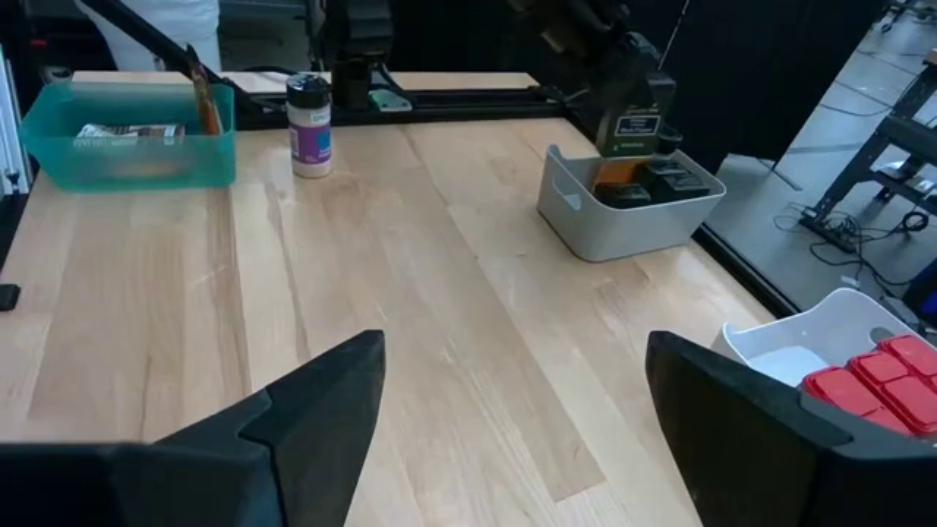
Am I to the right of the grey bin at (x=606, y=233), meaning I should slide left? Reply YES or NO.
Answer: NO.
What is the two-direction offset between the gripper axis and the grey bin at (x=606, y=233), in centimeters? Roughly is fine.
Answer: 13 cm to the right and 9 cm down.
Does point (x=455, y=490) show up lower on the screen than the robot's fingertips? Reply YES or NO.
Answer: YES.
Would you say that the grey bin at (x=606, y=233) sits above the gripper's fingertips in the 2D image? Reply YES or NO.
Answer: YES.
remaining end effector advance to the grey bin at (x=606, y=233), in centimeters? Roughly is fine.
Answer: 40 cm.
